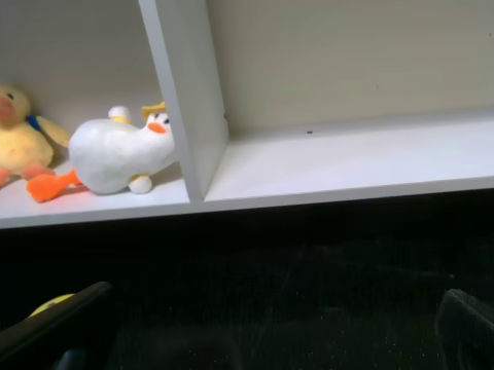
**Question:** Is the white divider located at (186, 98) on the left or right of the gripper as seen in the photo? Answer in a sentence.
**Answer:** To bring the tool in line with the white divider located at (186, 98), nudge it left.

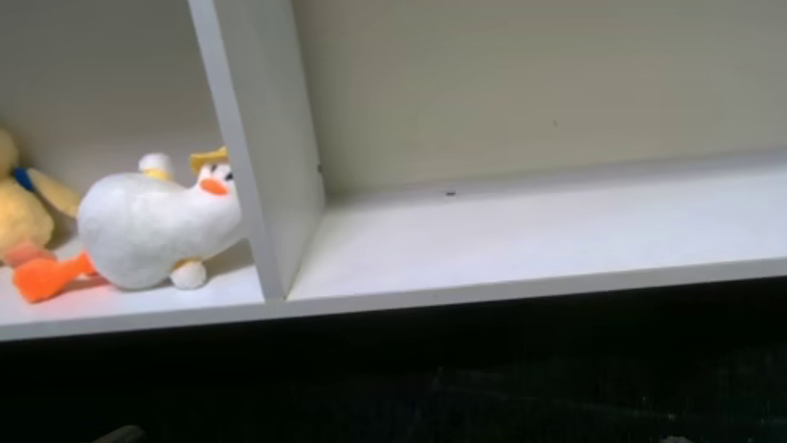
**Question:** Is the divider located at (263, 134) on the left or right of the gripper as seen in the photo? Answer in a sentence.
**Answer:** To bring the tool in line with the divider located at (263, 134), nudge it left.

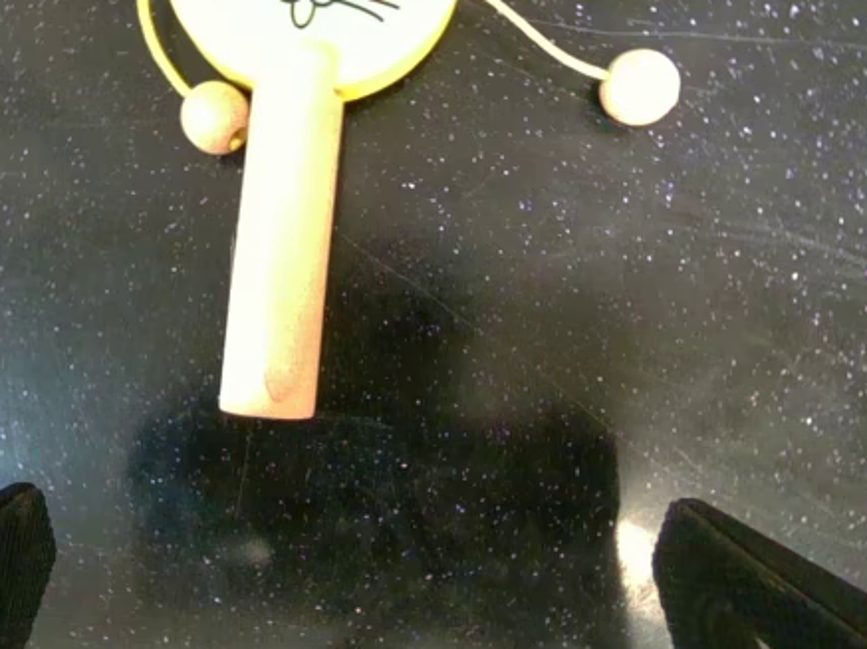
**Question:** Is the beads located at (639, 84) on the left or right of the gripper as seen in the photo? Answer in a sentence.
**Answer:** To bring the tool in line with the beads located at (639, 84), nudge it right.

